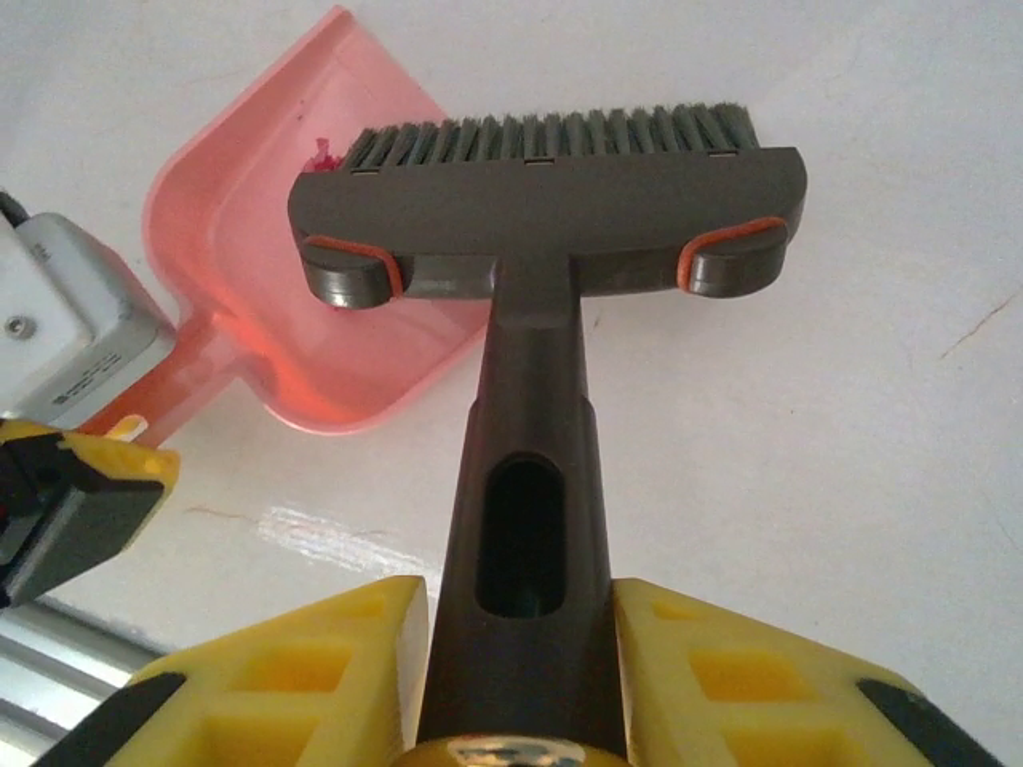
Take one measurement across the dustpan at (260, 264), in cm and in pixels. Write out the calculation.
Physical size ≈ 14.7 cm
Edges: (166, 163), (394, 409)
Size in the image = √((394 - 166)² + (409 - 163)²) = 335 px
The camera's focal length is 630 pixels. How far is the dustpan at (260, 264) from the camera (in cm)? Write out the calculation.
Distance = focal length × physical size / size in the image = 630 × 14.7 / 335 = 27.6 cm
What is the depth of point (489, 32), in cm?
25.0
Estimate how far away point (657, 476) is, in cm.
24.0
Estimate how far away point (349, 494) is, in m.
0.265
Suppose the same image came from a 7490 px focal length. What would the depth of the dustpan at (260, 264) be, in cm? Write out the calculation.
Distance = focal length × physical size / size in the image = 7490 × 14.7 / 335 = 328.7 cm
